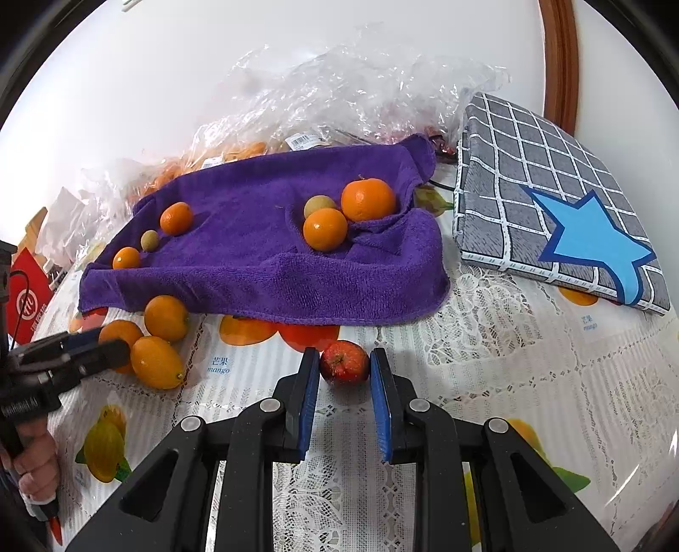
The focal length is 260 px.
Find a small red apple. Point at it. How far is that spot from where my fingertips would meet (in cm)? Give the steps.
Where the fingertips would meet: pixel (346, 361), depth: about 12.9 cm
Small red apple: pixel (344, 362), depth: about 11.1 cm
Forward = object depth - fingertip depth = 11.1 - 12.9 = -1.8 cm
Right of the fingertips: about -0.1 cm
Down from the fingertips: about -0.4 cm
Total distance = sqrt(forward^2 + right^2 + down^2) = sqrt((-1.8)^2 + (-0.1)^2 + (-0.4)^2) = 1.8 cm
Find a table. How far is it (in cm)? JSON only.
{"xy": [531, 382], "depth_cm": 10.9}
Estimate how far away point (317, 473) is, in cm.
9.7
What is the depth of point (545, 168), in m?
0.206
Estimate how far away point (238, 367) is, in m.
0.141
